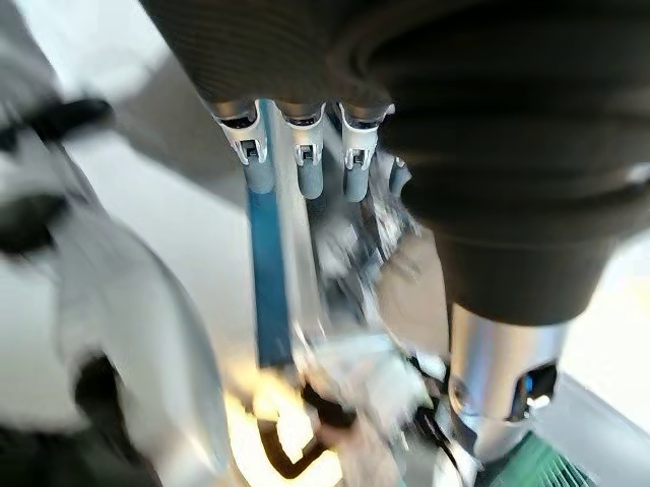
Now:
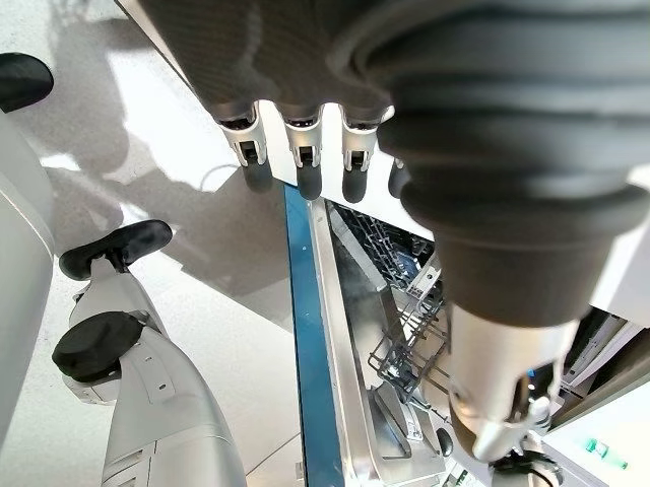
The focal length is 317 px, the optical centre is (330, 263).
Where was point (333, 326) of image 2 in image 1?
[292, 212]
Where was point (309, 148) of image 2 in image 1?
on the gripper
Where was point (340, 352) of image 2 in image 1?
[298, 239]
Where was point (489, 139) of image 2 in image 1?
on the gripper
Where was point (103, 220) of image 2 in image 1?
[22, 88]
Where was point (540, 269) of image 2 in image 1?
on the gripper
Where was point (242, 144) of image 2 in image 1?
on the gripper
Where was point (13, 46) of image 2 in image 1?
out of view
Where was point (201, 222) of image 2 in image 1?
[144, 93]
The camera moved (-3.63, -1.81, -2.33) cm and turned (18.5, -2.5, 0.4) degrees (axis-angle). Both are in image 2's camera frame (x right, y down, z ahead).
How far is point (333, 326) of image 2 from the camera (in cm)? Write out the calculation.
In image 1: (292, 212)
Lens distortion: small
With the camera's turn undone = (292, 212) rotated by (-18.5, 2.5, -0.4) degrees = (306, 315)
Shift in x = 306 - 333 = -27 px
Pixels from centre = 306 - 330 = -24 px
Depth = (focal length · move right - pixels from centre · move ahead) / shift = (317 · (-3.63) - (-24) · (-2.33)) / (-27) = (-1150.71 - 55.92) / (-27) = -1206.63 / (-27) = 44.7 cm
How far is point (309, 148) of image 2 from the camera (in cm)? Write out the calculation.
In image 1: it moves with the camera, so can't triangulate
Estimated depth ≈ 15.7 cm
